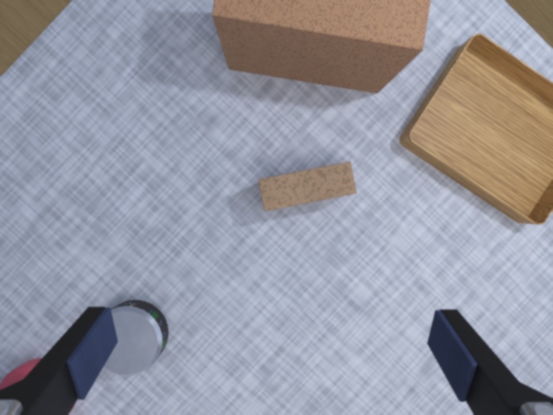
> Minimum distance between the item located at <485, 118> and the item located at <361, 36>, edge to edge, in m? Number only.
0.055
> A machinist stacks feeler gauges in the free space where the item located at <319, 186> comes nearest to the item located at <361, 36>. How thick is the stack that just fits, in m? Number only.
0.100
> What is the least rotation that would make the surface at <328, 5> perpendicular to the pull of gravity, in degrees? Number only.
0
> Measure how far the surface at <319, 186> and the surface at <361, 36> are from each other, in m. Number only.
0.153
